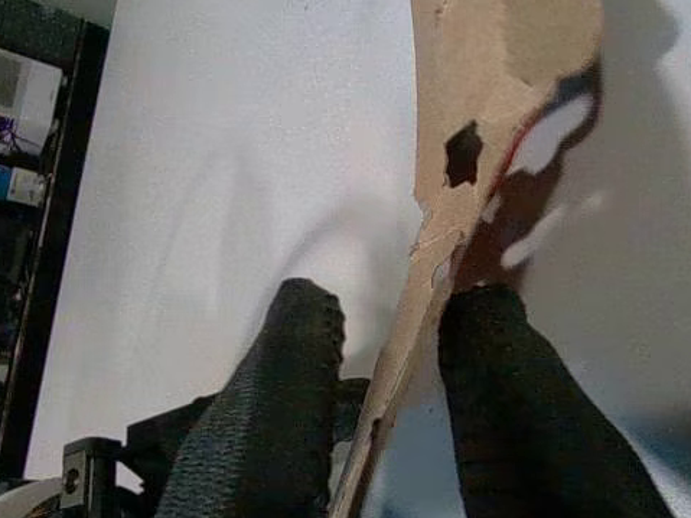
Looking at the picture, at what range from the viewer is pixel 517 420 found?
0.07 meters

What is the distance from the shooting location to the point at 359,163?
192 mm

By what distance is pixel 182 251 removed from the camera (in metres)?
0.34

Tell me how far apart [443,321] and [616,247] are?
37 millimetres

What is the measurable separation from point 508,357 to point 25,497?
0.531 feet

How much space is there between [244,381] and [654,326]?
0.07m

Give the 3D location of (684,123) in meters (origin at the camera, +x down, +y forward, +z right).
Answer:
(-0.023, 0.099, 0.058)

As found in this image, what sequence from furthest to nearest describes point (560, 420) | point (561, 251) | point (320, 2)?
point (320, 2)
point (561, 251)
point (560, 420)

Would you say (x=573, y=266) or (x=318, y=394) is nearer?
(x=318, y=394)

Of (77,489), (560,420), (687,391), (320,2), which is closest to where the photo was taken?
(560,420)

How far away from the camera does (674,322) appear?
0.307 ft

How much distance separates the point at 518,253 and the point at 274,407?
69mm

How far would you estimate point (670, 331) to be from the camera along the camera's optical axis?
0.09 m

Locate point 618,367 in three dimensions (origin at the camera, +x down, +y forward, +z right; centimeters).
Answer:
(1.8, 9.8, 4.6)

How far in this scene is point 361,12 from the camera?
21.2 cm

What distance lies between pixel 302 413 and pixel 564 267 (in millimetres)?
65

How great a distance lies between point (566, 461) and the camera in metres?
0.07

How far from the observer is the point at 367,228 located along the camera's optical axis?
0.18 meters

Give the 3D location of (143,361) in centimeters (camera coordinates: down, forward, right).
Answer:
(6.4, 36.3, -12.4)

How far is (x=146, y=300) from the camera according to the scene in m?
0.39

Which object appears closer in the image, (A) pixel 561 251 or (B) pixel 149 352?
(A) pixel 561 251

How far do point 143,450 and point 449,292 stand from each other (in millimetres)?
119

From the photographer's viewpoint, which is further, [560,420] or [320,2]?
[320,2]
